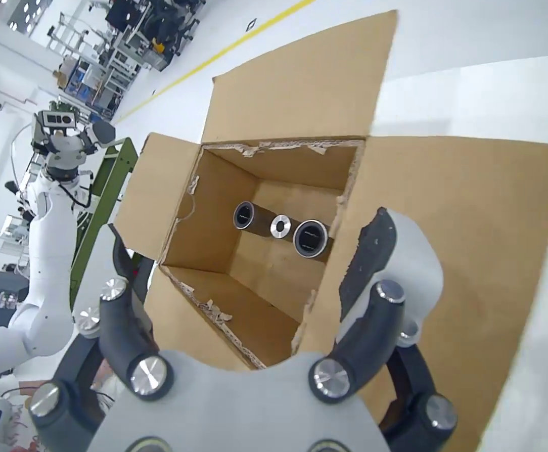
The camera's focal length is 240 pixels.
1. Depth reading at point (166, 25)? Roughly is fine.
That's 2.9 metres.
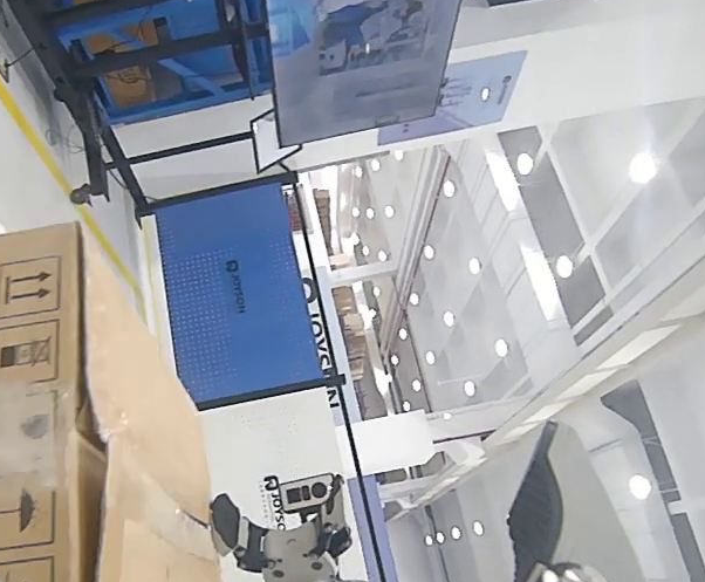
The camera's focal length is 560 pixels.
2. Depth reading at point (142, 32)? Roughly is fine.
That's 2.9 metres.
